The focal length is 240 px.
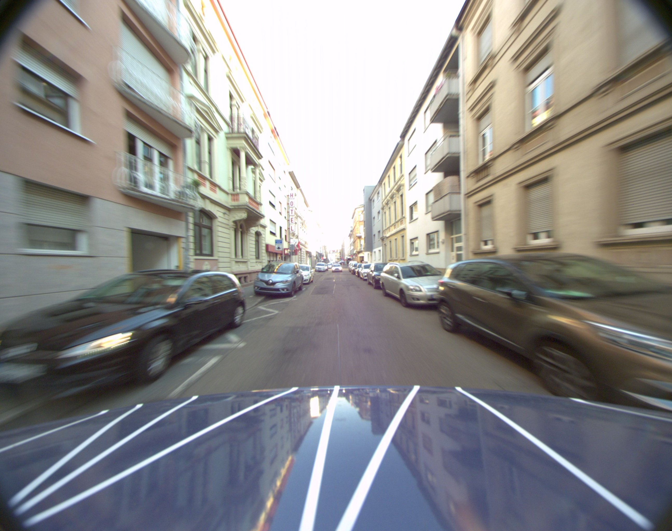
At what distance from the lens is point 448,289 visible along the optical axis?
4.92 m

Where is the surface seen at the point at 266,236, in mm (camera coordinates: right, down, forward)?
(-5949, -2651, 19701)

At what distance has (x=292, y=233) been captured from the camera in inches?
1221

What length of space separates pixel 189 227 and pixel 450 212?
11372 mm

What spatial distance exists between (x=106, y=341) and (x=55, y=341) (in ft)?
1.62

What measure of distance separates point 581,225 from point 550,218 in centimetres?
114

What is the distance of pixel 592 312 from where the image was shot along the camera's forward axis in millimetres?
2485

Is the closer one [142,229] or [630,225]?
[630,225]

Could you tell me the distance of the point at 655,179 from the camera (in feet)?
14.9

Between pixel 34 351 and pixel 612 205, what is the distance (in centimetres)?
977

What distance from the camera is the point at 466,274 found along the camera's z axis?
14.9 ft

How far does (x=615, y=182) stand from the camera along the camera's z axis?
5062 millimetres

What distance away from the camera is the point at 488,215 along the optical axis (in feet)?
31.3

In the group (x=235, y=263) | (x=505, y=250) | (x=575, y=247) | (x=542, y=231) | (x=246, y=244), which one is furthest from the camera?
(x=246, y=244)

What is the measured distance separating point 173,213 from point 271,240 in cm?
1304

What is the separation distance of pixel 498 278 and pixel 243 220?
1246cm

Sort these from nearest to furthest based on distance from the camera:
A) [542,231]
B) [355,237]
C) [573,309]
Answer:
[573,309], [542,231], [355,237]

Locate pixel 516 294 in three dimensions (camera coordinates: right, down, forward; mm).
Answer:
(2455, 357, 3235)

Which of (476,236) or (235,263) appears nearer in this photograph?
(476,236)

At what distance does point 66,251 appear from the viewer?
5.58 m

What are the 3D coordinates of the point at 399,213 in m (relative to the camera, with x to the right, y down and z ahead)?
(5.92, -5.19, 22.60)

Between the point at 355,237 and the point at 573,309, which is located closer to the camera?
the point at 573,309

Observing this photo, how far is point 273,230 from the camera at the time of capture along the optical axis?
2238 centimetres
